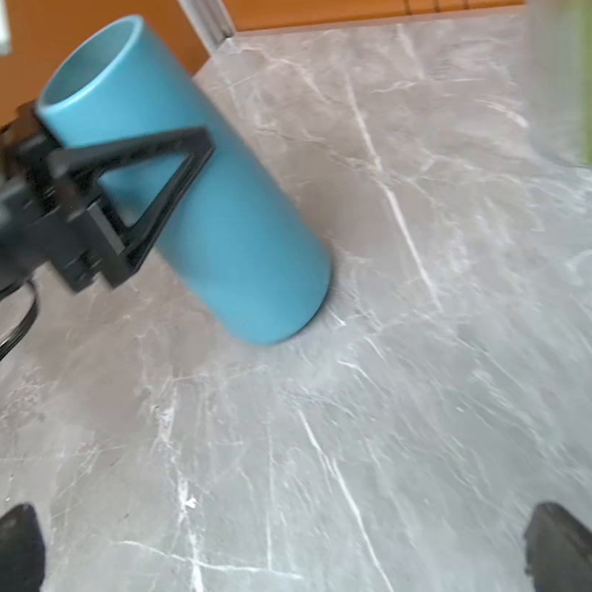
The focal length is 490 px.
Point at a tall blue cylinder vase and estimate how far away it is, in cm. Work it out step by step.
Pixel: (239, 245)
Endpoints: (76, 50), (304, 325)
Apparent size = √((304 − 76)² + (325 − 50)²) = 357 px
Actual size ≈ 22.1 cm
Depth = focal length × actual size / apparent size = 490 × 22.1 / 357 = 30.3 cm
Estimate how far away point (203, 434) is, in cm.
35.5
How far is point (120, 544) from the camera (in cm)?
33.2
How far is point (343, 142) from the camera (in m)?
0.488
